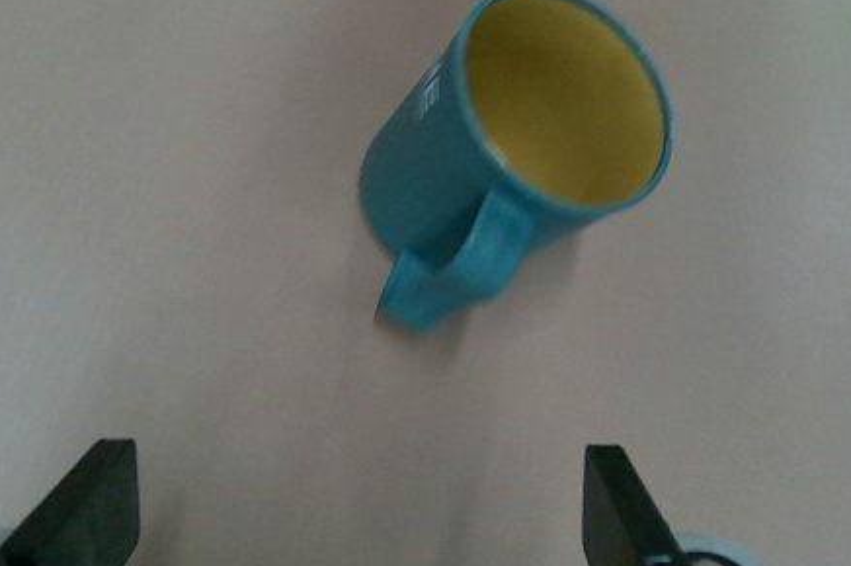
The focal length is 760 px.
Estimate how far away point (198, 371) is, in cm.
24.5
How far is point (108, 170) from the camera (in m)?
0.260
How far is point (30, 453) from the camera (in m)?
0.218
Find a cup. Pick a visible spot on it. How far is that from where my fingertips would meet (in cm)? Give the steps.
Where the fingertips would meet: pixel (362, 458), depth ≈ 16.4 cm
Cup: pixel (531, 155), depth ≈ 27.9 cm
Ahead = object depth - fingertip depth = 27.9 - 16.4 = 11.5 cm
Right of the fingertips ≈ 5.5 cm
Down from the fingertips ≈ -6.9 cm
Distance = sqrt(ahead^2 + right^2 + down^2) = sqrt(11.5^2 + 5.5^2 + (-6.9)^2) = 14.5 cm
